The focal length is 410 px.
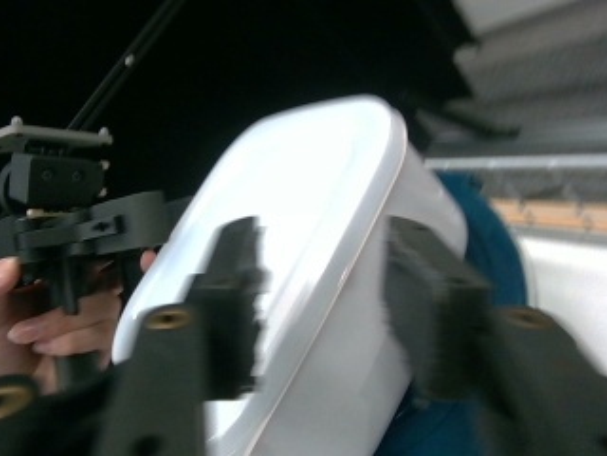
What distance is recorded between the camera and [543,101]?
137.3cm

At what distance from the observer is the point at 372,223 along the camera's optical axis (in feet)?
0.413

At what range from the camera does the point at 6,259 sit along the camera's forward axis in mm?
196

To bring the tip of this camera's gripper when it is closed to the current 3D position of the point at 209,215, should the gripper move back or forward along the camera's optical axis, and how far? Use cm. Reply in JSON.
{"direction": "forward", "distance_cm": 8.4}

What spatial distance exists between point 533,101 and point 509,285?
150.3cm

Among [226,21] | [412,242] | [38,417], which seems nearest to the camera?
[38,417]

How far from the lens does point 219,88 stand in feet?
3.824

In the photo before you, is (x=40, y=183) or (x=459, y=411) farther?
(x=40, y=183)

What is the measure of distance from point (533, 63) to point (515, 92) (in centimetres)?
13.0

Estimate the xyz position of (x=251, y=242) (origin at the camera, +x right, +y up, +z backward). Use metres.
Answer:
(-0.012, -0.003, -0.096)

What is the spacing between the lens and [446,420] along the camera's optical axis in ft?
0.432

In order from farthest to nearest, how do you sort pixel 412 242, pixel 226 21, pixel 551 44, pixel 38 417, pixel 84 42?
pixel 551 44 > pixel 226 21 > pixel 84 42 > pixel 412 242 > pixel 38 417

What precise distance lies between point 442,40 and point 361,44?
0.247 metres

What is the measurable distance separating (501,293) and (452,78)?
4.182 feet

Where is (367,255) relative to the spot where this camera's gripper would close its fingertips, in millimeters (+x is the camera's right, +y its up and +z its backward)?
(15, -2, -16)

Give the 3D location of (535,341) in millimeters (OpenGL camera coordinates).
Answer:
(35, -17, -63)

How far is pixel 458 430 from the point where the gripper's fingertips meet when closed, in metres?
0.068

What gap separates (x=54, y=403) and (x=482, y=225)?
0.149 meters

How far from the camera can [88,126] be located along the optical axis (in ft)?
3.241

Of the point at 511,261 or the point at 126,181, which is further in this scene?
the point at 126,181

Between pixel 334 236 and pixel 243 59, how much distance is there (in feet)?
3.883

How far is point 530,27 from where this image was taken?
159.4 centimetres

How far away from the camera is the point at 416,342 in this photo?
7.9cm

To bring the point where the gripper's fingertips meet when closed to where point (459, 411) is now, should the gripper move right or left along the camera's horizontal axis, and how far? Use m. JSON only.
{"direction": "right", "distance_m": 0.043}

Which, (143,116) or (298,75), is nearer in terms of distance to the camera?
(143,116)

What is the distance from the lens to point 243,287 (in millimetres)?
79

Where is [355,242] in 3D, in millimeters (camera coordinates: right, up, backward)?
(15, -4, -125)
